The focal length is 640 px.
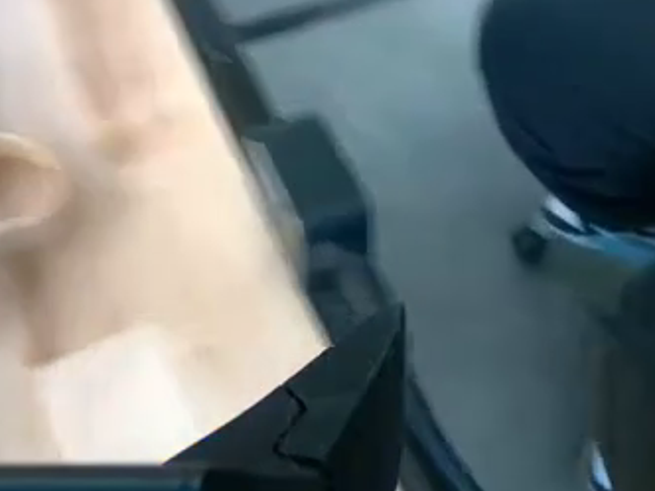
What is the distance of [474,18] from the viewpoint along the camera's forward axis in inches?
55.99

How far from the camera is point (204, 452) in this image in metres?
0.065

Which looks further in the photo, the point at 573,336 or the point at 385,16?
the point at 385,16

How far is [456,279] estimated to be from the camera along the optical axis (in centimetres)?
112.3

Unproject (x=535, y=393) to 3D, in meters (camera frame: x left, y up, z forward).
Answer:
(-0.341, -0.243, 1.012)

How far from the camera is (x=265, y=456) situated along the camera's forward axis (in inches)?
2.48

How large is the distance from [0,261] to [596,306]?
3.304 feet

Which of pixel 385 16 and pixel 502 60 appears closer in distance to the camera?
pixel 502 60

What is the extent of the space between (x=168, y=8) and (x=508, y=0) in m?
0.480

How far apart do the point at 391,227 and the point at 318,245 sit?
99.1cm

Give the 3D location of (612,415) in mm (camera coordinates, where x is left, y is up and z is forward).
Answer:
(-41, -25, 87)

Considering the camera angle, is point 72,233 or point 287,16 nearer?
point 72,233

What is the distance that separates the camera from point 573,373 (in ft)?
3.340

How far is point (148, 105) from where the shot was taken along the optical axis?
0.292m

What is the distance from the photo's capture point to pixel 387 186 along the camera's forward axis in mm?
1227

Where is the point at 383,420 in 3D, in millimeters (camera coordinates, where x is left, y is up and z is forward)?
(-8, -23, 84)

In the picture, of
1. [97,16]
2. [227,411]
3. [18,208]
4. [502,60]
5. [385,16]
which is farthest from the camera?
[385,16]

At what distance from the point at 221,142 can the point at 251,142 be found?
0.069 meters

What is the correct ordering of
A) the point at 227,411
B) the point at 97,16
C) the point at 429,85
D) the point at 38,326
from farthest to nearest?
the point at 429,85 → the point at 97,16 → the point at 38,326 → the point at 227,411

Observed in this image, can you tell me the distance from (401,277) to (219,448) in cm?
108.3

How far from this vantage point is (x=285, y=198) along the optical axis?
0.671ft

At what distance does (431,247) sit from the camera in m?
1.156

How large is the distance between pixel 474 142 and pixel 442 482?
1115 mm
